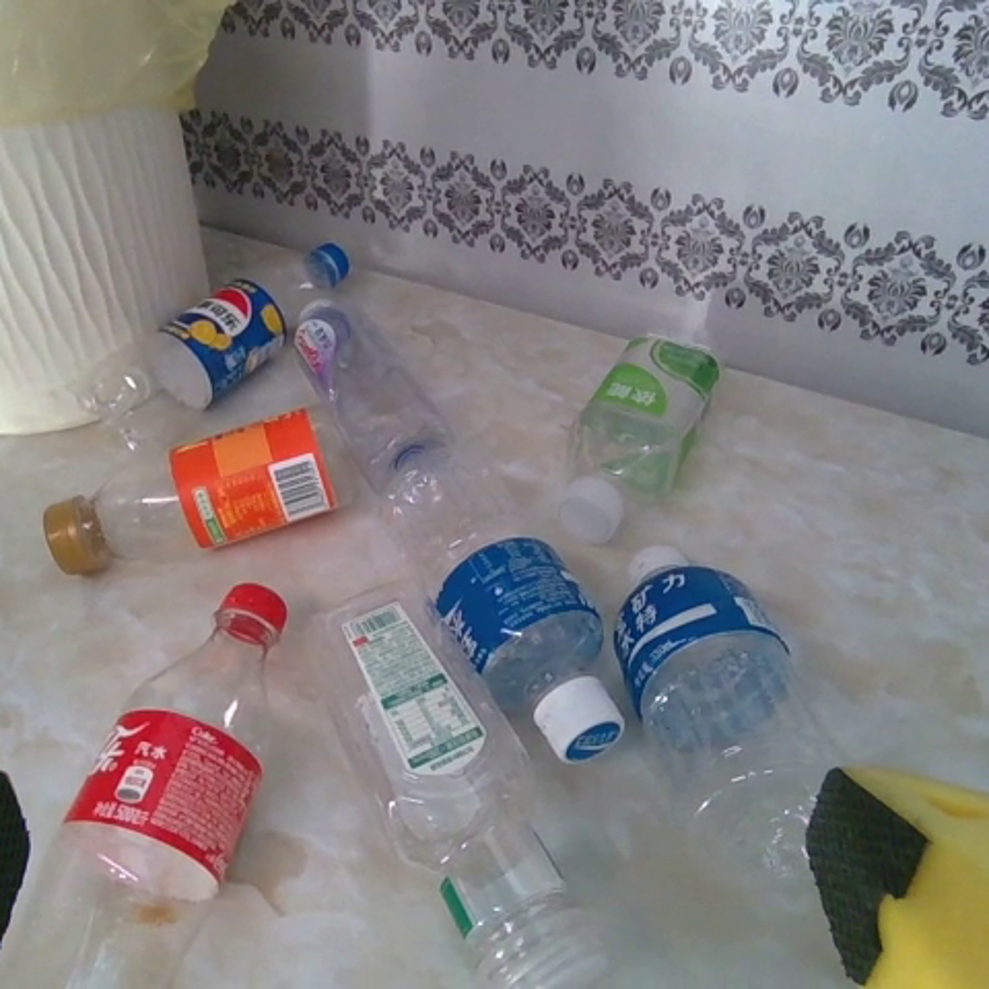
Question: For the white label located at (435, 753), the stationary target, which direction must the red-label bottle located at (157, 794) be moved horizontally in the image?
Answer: right

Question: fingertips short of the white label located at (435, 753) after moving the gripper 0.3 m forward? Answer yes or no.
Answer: No.

